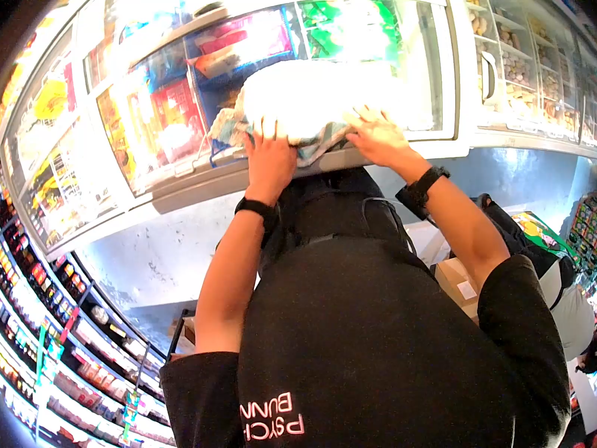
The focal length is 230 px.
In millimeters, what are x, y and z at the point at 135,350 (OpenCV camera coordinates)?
(-2153, 1556, 2054)

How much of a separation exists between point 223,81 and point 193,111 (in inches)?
6.59

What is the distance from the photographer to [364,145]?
0.39 meters

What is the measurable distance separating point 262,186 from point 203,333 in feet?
0.79

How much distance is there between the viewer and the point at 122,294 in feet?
6.31

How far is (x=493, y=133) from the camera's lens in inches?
18.43

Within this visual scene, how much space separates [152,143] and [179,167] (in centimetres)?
20.4

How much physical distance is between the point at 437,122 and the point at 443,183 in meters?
0.25

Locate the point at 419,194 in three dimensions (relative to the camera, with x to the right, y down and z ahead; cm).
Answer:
(18.7, -4.9, 32.2)

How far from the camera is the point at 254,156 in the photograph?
415mm

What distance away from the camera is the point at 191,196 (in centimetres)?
52.5

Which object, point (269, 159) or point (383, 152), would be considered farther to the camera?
point (269, 159)

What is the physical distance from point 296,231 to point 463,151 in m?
0.46

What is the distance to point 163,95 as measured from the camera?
55.3cm

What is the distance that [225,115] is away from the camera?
15.75 inches

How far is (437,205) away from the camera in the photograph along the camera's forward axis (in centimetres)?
29.1

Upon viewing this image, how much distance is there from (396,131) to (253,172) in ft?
0.89

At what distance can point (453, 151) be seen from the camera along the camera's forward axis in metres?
0.44

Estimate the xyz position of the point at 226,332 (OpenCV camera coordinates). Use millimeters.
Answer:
(-87, 125, 238)
